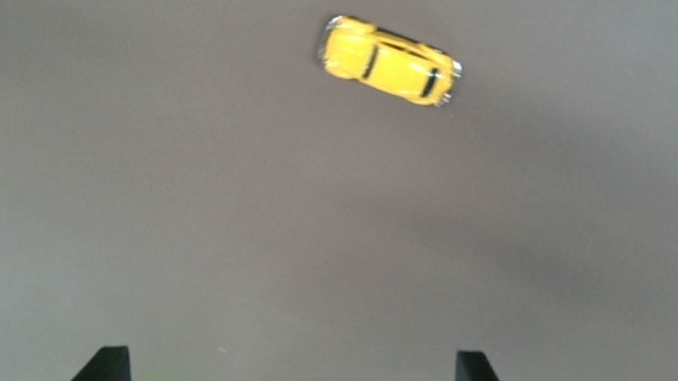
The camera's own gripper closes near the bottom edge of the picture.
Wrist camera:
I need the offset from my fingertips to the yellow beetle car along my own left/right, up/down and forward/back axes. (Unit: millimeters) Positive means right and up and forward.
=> +73, +97, +280
